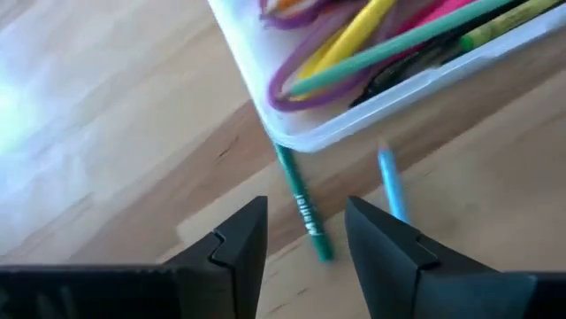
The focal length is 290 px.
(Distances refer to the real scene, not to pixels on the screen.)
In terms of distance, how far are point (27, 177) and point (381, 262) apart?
266 millimetres

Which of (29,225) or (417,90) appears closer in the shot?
(417,90)

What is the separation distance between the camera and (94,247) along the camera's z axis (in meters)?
0.187

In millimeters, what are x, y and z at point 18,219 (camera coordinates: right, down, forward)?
(-199, 43, 211)

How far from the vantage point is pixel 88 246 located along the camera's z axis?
0.617 feet

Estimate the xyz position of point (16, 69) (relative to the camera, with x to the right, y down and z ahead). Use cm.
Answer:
(-24.2, -8.3, 25.6)

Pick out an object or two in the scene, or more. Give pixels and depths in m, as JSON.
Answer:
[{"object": "green pencil", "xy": [302, 208], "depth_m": 0.156}]

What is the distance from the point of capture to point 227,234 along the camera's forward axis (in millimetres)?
73

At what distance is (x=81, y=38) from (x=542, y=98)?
327 millimetres

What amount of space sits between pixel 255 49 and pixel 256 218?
133 millimetres

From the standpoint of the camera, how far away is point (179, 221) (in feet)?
0.575

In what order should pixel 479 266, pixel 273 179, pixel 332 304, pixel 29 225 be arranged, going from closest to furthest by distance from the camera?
pixel 479 266
pixel 332 304
pixel 273 179
pixel 29 225

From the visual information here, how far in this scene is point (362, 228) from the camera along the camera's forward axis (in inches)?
3.49

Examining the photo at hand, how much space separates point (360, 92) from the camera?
0.162 meters

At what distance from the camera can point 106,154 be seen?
203mm

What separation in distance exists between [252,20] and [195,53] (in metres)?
0.048

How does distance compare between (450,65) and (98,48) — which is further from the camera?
(98,48)

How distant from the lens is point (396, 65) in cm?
15.4
